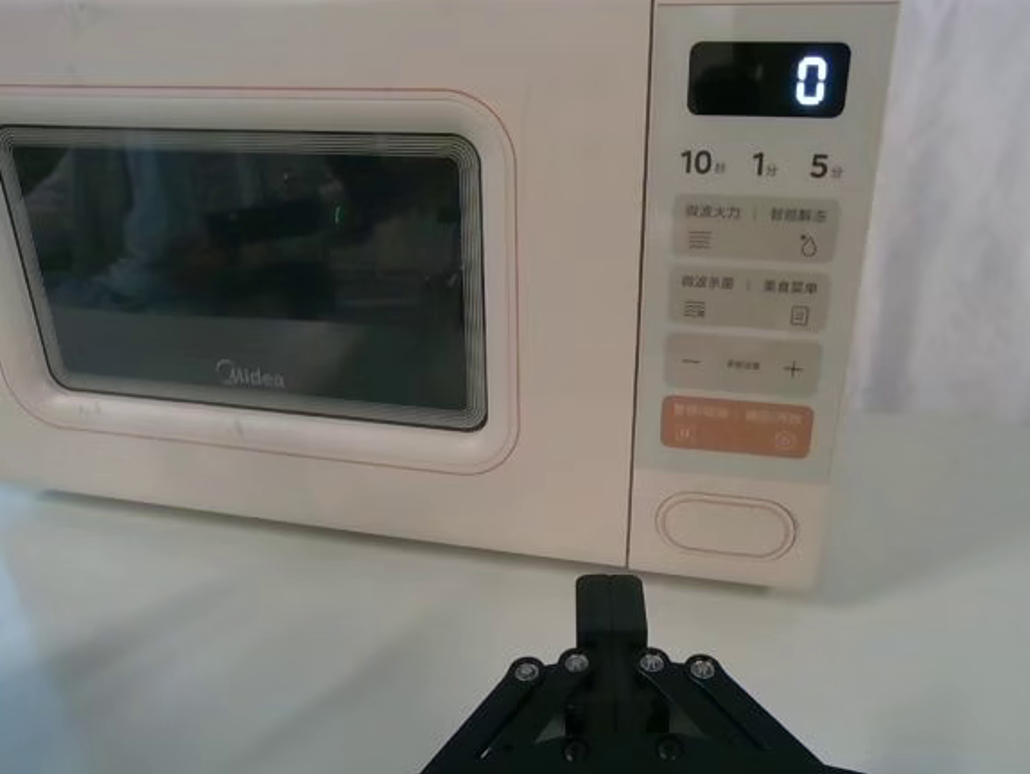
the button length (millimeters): 58
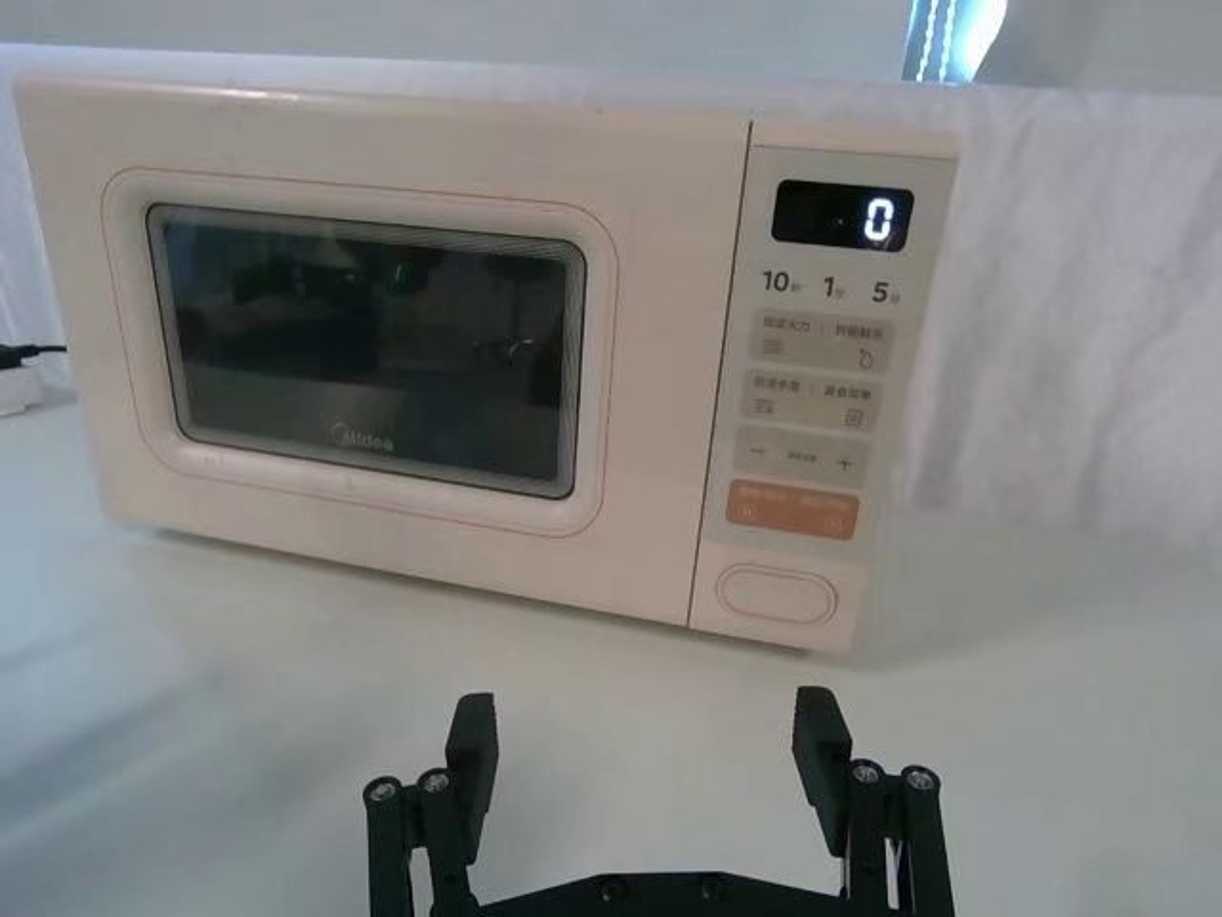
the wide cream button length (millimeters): 57
